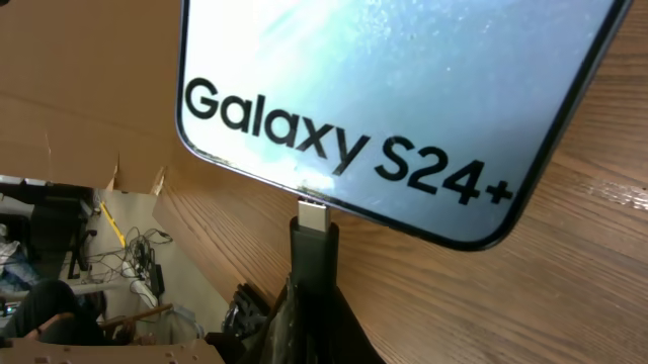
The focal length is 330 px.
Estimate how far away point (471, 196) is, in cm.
6.1
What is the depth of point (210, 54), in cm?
6.8
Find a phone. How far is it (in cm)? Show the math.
Location: (388, 105)
Edges: (177, 124), (566, 124)
Size in pixels = 566 - 177 = 389 px
Physical size ~ 7.7 cm
Distance from the camera = focal length * physical size / size in pixels = 330 * 7.7 / 389 = 6.5 cm
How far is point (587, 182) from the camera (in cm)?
31.1
